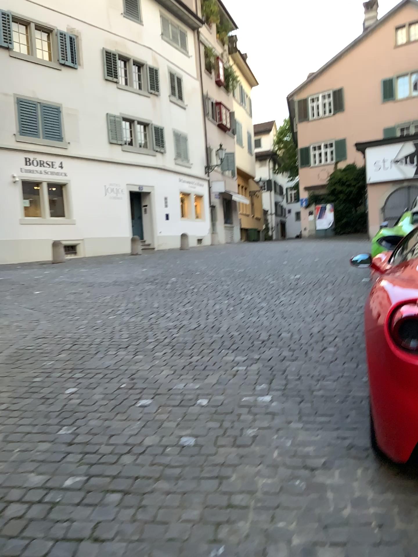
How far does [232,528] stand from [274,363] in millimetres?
2205

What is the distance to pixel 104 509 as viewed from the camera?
7.05 feet

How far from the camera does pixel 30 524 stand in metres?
2.08

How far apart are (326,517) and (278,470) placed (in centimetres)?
42

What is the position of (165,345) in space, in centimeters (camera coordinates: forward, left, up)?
(486, 45, -77)

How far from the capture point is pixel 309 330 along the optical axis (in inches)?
197

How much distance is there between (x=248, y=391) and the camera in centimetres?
347

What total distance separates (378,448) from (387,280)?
2.60 feet

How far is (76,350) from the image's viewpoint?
15.9 ft

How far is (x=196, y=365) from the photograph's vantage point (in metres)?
4.18

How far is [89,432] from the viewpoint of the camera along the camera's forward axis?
294 centimetres

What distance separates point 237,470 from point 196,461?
0.25 metres

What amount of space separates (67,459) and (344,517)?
151 cm

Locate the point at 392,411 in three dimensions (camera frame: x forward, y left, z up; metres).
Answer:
(1.95, -0.77, -0.58)

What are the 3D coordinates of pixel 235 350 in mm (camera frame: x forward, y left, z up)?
(4559, -265, -765)

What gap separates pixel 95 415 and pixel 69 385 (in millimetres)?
739

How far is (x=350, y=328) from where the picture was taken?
195 inches

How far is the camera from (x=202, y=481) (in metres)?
2.33
